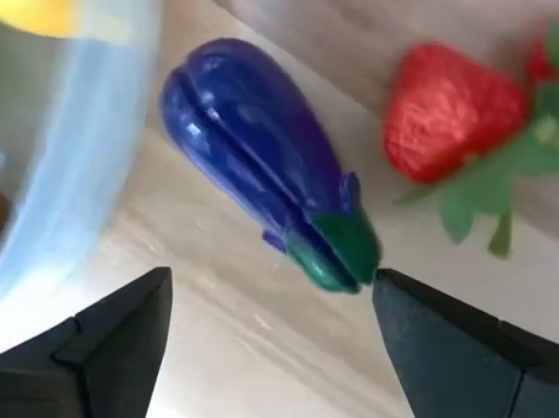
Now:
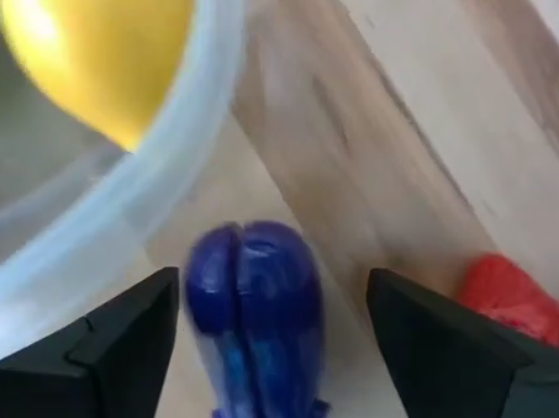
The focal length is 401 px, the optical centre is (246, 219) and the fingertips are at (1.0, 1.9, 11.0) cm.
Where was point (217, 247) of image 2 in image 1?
[174, 89]
